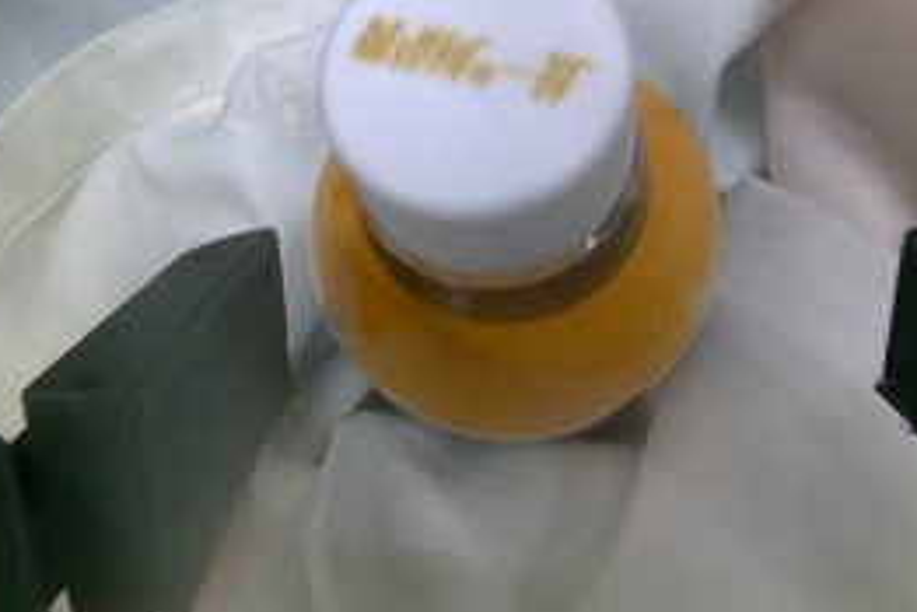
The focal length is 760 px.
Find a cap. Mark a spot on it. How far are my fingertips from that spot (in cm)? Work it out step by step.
Where the fingertips would meet: at (580, 277), depth ~ 11.2 cm
Cap: at (477, 92), depth ~ 6.7 cm
Forward = object depth - fingertip depth = 6.7 - 11.2 = -4.5 cm
Right of the fingertips ~ -1.3 cm
Down from the fingertips ~ -2.0 cm
Straight-line distance = sqrt(forward**2 + right**2 + down**2) = sqrt((-4.5)**2 + (-1.3)**2 + (-2.0)**2) = 5.1 cm
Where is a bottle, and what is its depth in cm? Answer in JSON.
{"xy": [512, 222], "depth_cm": 6.7}
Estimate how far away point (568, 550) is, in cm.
14.5
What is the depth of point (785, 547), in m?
0.130
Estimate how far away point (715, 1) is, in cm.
16.2
